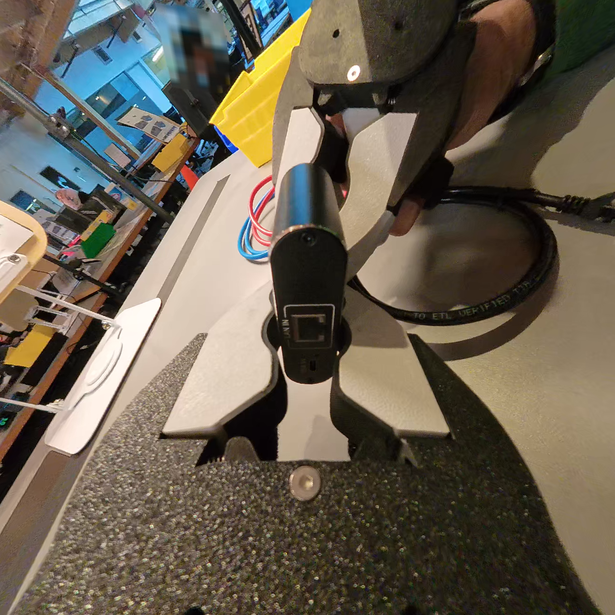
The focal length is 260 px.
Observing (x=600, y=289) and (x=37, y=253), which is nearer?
(x=600, y=289)

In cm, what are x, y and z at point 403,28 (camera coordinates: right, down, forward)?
(4.0, -11.6, 10.8)

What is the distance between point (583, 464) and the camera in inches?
3.87

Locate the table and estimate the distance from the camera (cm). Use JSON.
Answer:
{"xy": [500, 397], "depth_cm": 12.2}

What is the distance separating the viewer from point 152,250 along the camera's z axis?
12.478 feet

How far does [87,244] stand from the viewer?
70.37 inches

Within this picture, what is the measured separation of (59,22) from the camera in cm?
460.7

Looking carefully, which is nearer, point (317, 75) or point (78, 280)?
point (317, 75)

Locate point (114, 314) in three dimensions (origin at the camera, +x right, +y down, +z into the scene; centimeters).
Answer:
(-126.8, 4.7, 169.2)

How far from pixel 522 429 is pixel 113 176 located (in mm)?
826

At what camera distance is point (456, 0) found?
0.099 meters

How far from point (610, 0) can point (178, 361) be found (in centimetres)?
31.1

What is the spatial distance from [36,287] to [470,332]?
7.558 feet

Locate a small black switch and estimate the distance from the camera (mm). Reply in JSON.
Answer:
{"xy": [307, 266], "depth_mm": 70}

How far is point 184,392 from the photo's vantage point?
7.2cm

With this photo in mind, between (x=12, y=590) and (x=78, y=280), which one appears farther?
(x=78, y=280)

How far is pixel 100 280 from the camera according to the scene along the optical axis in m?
1.428

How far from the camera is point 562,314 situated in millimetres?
125

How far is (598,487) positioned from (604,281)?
0.298 feet
